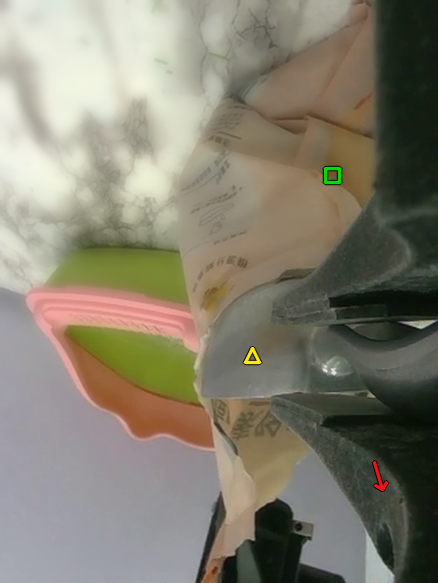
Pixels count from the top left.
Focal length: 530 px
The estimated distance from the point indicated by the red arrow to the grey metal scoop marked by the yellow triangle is 9.8 centimeters.
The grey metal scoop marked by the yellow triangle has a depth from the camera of 16.7 centimeters.
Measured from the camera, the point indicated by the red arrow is 7.0 centimeters away.
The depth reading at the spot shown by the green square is 28.8 centimeters.
